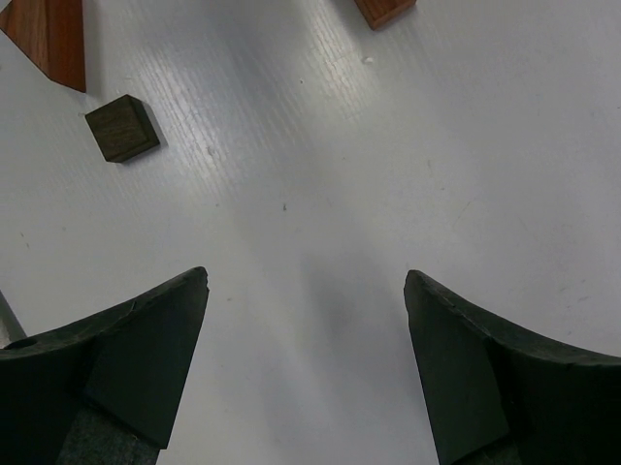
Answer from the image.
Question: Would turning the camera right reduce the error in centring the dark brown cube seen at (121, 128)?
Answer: No.

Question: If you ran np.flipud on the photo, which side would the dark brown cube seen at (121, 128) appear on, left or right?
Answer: Left.

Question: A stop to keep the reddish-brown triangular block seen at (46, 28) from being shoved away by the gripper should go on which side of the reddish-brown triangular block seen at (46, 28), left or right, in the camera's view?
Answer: Left.

